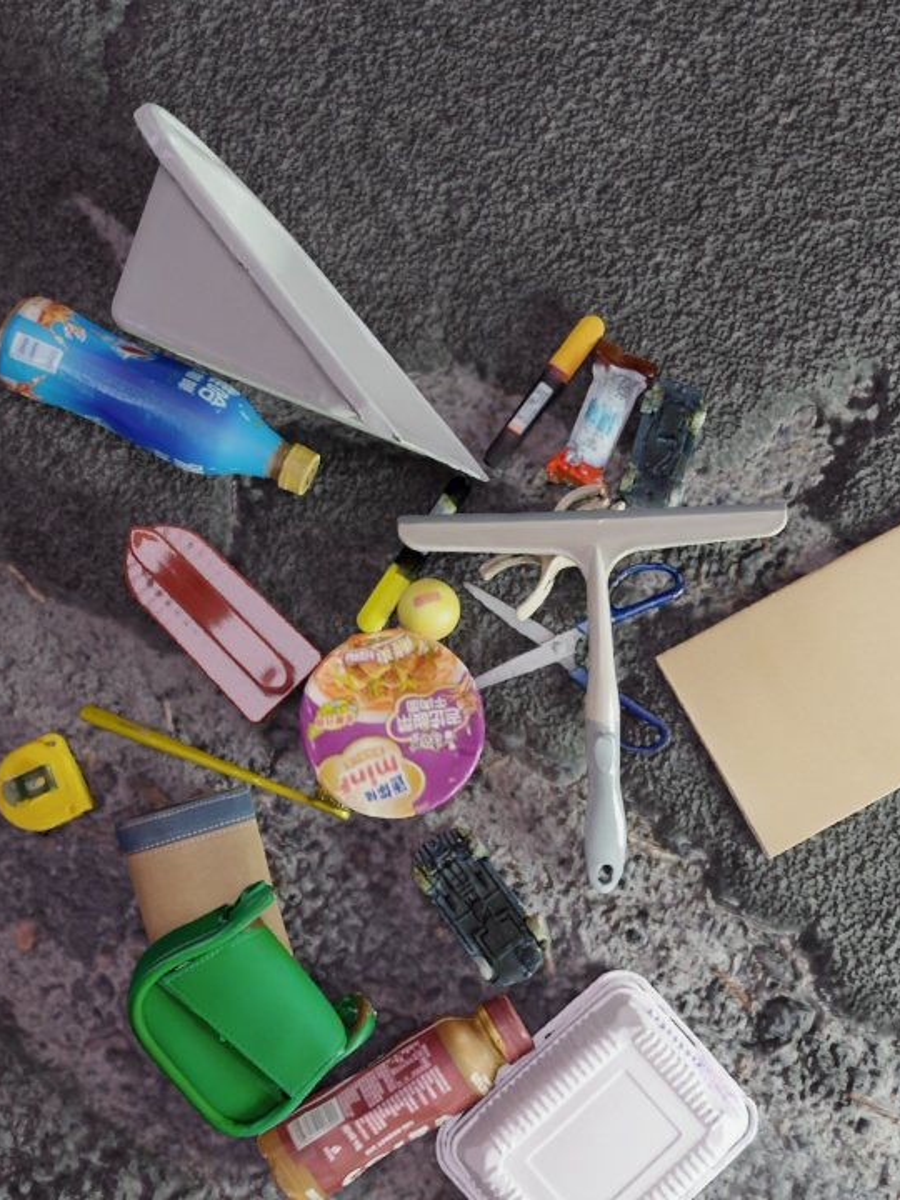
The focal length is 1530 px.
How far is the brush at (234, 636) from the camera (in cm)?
97.6
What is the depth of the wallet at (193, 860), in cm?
97.1
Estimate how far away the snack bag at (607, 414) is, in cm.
101.3
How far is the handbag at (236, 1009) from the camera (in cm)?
92.7
